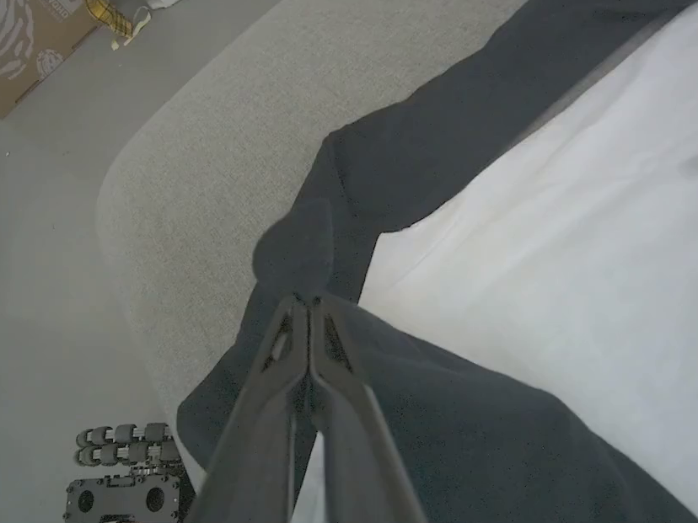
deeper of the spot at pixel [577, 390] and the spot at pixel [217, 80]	The spot at pixel [217, 80]
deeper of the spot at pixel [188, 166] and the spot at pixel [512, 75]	The spot at pixel [188, 166]
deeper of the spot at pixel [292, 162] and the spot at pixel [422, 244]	The spot at pixel [292, 162]
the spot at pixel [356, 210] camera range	23 cm
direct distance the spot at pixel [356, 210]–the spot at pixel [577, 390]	13 cm
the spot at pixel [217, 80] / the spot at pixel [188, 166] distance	8 cm
